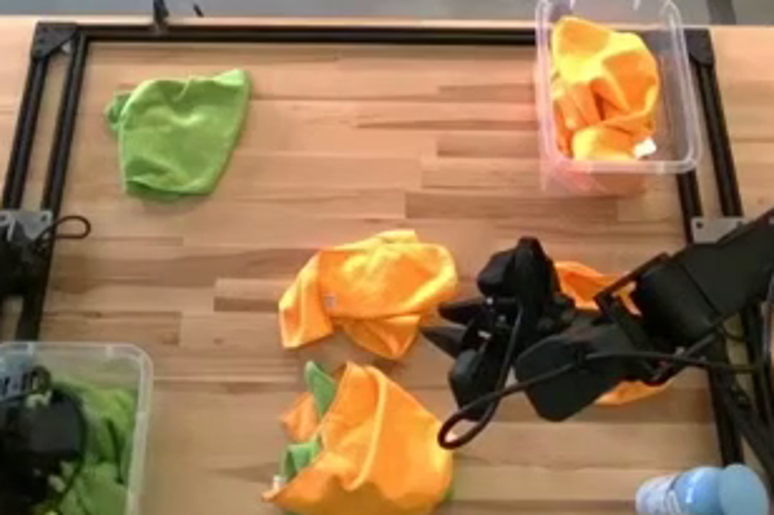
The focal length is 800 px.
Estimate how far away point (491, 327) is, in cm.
77.1
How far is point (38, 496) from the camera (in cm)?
75.8
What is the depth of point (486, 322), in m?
0.771
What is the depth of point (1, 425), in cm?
72.3
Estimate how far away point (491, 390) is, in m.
0.673
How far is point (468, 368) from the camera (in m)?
0.663
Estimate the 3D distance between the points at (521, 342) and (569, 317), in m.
0.047
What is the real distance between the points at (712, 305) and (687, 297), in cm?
1.9
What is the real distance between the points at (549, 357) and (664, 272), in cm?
11.4
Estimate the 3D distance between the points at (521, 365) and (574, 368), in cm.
12.6
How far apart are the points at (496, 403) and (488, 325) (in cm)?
10.3
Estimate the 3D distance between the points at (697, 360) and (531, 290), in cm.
14.0
